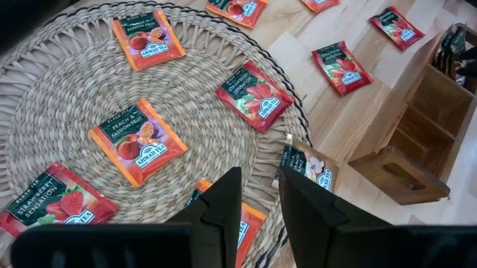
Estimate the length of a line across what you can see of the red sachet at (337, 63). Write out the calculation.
Physical span ≈ 7.5 cm
Edges: (325, 47), (357, 88)
Apparent span = √((357 − 325)² + (88 − 47)²) = 52 px
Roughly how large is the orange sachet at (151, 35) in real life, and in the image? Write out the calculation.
Physical span ≈ 6.5 cm
Edges: (123, 49), (170, 26)
Apparent span = √((170 − 123)² + (49 − 26)²) = 52 px
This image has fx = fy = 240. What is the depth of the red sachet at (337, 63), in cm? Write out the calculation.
Distance from the camera = focal length × physical span ÷ apparent span = 240 × 7.5 ÷ 52 = 34.6 cm
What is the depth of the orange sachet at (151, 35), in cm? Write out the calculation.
Distance from the camera = focal length × physical span ÷ apparent span = 240 × 6.5 ÷ 52 = 30.0 cm
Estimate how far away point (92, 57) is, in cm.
27.6
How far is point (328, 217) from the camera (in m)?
0.062
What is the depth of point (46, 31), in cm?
27.9
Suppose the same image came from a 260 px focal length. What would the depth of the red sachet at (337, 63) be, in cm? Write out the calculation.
Distance from the camera = focal length × physical span ÷ apparent span = 260 × 7.5 ÷ 52 = 37.5 cm
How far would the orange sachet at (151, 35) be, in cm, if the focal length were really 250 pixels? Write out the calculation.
Distance from the camera = focal length × physical span ÷ apparent span = 250 × 6.5 ÷ 52 = 31.2 cm
